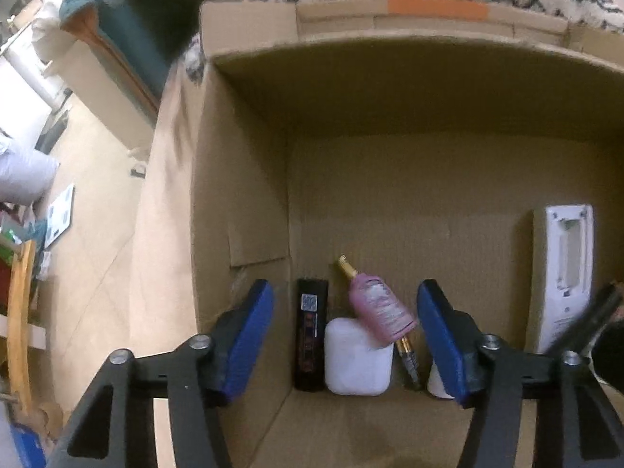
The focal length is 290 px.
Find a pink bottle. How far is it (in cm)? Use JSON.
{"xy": [381, 308], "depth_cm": 15.7}
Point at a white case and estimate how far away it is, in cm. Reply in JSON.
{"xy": [358, 353], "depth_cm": 16.1}
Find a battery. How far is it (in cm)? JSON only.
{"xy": [407, 357], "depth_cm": 17.1}
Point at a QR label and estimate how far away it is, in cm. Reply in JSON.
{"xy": [310, 303], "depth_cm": 17.7}
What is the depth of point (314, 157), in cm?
19.5
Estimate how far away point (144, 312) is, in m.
0.215
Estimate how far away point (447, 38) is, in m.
0.088
